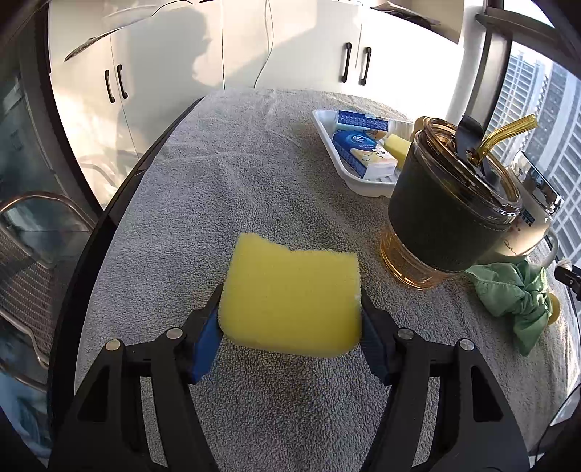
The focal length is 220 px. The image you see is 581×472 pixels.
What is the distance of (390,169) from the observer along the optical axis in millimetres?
243

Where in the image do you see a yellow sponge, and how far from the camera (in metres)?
(291, 300), 0.097 metres

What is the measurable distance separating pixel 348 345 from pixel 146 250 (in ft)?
0.57

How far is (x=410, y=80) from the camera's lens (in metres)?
0.51

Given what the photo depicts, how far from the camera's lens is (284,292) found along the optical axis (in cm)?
9.9

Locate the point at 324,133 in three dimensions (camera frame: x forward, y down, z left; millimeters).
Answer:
(252, -121, -43)

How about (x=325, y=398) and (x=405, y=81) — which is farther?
(x=405, y=81)

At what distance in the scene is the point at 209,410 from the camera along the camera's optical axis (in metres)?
0.10

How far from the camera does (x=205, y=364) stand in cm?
7.0

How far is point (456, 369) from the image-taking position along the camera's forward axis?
50mm

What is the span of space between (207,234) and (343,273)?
126 mm

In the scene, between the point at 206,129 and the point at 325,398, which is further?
the point at 206,129

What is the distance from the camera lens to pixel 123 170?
28.72 inches

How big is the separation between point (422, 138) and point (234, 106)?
0.40 m

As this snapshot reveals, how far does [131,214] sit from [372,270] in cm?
24.0

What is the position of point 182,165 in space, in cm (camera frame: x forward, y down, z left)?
(24.4, -8.2, 12.9)

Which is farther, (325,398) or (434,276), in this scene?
(434,276)

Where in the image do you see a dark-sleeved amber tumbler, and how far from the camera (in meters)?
(450, 210), 0.096 meters

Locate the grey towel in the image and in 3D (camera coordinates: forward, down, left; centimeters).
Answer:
(225, 189), at (21.6, -4.3, 6.3)

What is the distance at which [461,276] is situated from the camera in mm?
165
